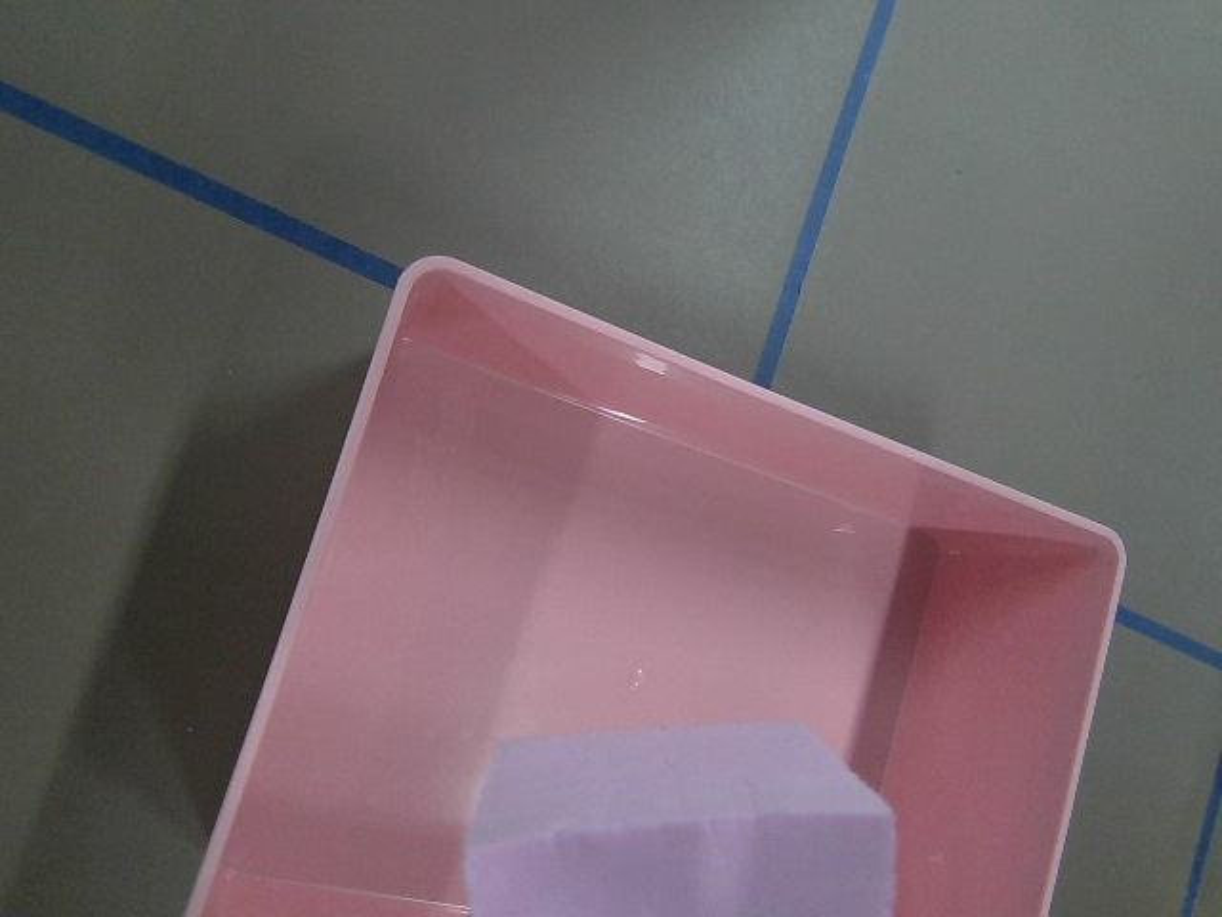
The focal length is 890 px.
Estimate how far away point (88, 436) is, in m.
0.331
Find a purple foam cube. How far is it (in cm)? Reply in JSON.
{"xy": [745, 820], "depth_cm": 13.3}
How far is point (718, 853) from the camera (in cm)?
13.3
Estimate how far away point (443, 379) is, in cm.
37.6
